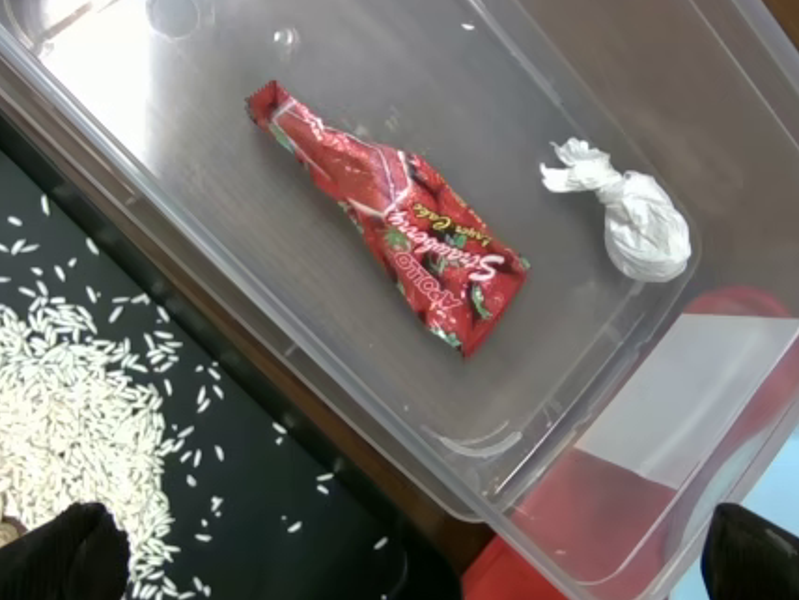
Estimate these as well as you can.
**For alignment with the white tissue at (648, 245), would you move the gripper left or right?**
I'd say right.

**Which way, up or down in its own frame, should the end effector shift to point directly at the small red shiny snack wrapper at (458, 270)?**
It's down in the gripper's frame.

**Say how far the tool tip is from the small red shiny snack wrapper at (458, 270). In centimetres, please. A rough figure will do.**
17 cm, roughly.

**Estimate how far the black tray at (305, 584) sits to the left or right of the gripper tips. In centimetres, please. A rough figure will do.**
About 4 cm to the left, I think.

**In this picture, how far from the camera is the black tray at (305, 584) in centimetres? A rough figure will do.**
Looks like 25 cm.

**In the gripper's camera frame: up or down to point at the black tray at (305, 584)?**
The answer is down.

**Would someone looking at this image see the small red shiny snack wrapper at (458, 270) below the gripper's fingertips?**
No.

